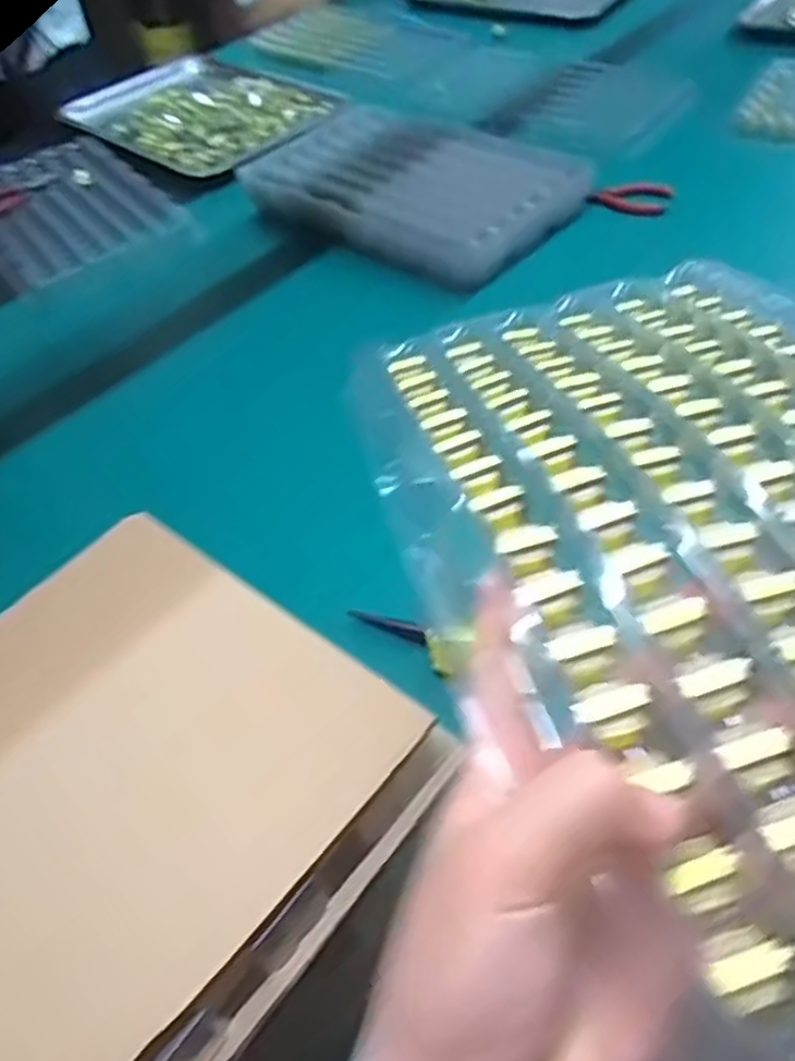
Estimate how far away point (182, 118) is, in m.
1.098
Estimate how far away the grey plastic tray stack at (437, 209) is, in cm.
90.0
